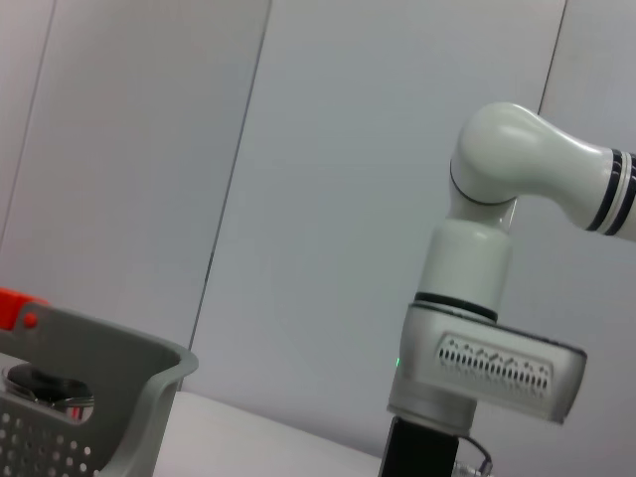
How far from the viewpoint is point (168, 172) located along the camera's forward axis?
2.362 ft

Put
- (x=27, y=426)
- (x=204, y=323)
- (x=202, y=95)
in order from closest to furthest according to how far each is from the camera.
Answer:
(x=27, y=426) → (x=202, y=95) → (x=204, y=323)

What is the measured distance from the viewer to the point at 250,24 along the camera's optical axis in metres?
0.816

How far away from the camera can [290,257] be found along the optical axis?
842mm

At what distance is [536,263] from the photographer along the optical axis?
0.792m

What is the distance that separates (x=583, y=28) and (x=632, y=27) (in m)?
0.057

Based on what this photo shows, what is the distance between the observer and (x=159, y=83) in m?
0.655

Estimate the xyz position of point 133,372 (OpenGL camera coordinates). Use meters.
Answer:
(-0.104, -0.076, -0.356)

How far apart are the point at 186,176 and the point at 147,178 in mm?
83

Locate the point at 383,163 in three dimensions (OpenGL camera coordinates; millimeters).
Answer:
(96, 106, -818)

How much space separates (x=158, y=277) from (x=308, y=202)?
0.225 metres

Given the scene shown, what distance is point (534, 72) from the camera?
78.2cm

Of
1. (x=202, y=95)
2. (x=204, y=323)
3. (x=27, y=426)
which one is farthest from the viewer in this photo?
(x=204, y=323)

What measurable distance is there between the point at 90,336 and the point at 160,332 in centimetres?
44.1

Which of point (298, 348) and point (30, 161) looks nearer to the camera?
point (30, 161)

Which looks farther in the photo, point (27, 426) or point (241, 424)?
point (241, 424)

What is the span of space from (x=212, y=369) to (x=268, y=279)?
0.504 ft

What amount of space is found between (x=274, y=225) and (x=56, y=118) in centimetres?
37.0

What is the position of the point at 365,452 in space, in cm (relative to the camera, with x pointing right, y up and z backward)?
(7.2, -28.6, -82.4)

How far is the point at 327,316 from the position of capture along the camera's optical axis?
83.6 centimetres

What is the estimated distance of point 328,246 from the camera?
32.81 inches

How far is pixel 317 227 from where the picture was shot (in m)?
0.835

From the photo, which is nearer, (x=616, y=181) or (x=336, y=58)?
(x=616, y=181)
